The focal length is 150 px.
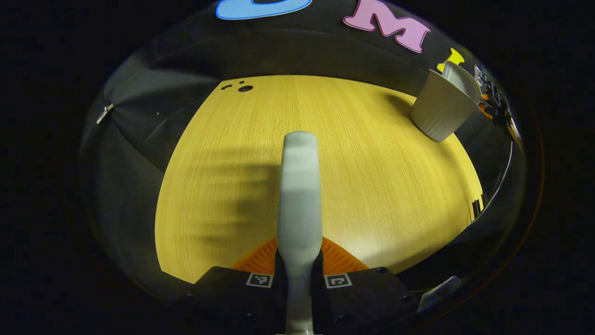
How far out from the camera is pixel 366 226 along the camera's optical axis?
20.4 cm

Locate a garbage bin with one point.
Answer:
(441, 109)

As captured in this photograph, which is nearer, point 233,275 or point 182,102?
point 233,275

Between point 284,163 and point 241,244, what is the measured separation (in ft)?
0.504

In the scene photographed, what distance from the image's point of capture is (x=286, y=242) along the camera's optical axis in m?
0.100

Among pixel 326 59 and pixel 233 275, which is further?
pixel 326 59

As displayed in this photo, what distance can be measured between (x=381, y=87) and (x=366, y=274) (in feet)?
2.423

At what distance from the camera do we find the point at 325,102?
1.189 feet

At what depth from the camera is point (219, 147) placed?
266 mm

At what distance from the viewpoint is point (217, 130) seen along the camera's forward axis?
0.950 ft

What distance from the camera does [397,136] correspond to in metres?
0.318

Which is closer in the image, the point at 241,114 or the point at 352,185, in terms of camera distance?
the point at 352,185

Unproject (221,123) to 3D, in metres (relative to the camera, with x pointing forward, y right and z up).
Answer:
(0.303, -0.180, 0.127)

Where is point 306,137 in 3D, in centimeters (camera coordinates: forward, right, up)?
(14.8, 0.9, 3.8)

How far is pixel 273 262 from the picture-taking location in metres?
0.089

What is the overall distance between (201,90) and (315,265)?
70.9 centimetres

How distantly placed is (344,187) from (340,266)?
17.1 cm

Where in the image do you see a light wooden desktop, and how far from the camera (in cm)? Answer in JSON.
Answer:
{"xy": [372, 186], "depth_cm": 24.1}

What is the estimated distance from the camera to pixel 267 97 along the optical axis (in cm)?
36.2
